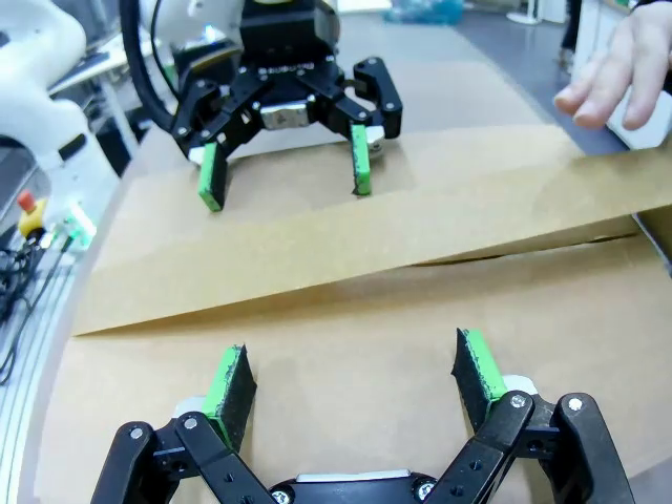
Question: Tell me the distance from the viewpoint to the spot at pixel (x=78, y=231). In centimetres, please. Digits only.
Answer: 59.0

Question: Which of the spot at pixel (x=81, y=246) and the spot at pixel (x=44, y=150) is at the front, depth-wise?
Answer: spot at pixel (x=44, y=150)

Question: How distant is the spot at pixel (x=44, y=150) from the spot at pixel (x=47, y=144)? In centimetres, please. Digits only.
Answer: 1.4

Question: What's the depth to the spot at pixel (x=63, y=202)? In centimetres, please. Digits only.
Answer: 57.0

Question: What's the camera depth reading for the spot at pixel (x=47, y=78)? In centimetres, please. Digits only.
Answer: 43.3

